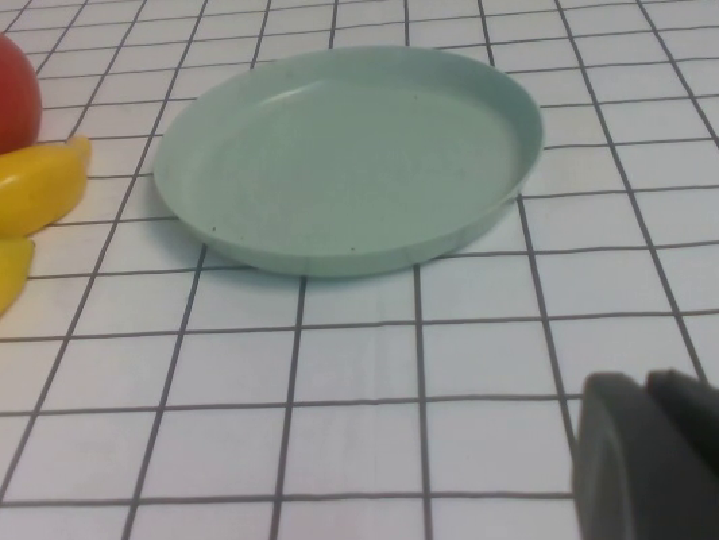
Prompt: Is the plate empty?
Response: Yes, it's empty.

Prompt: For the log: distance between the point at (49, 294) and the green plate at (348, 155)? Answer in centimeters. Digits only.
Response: 16.4

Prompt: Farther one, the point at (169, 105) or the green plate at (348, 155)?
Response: point at (169, 105)

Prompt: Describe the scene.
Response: A pale green round plate sits on a white surface with a dark grid pattern. At the left edge are parts of a red rounded object and yellow objects that look like fruit. A blurry dark gripper shows in the lower right corner.

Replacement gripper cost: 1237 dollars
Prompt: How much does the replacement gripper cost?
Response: The replacement gripper costs 1237 dollars.

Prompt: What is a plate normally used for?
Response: Holding or serving food.

